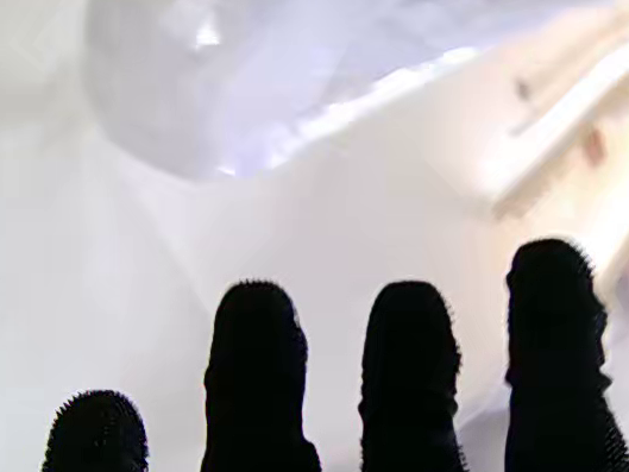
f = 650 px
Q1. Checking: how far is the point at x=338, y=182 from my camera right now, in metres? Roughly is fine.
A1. About 0.61 metres

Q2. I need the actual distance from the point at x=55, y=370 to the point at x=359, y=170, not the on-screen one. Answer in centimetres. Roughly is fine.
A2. About 30 centimetres

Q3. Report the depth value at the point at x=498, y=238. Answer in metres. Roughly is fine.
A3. About 0.70 metres

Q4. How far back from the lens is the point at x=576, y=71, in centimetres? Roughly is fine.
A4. About 80 centimetres

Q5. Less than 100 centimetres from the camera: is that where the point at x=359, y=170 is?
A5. Yes

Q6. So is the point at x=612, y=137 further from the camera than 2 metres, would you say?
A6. No

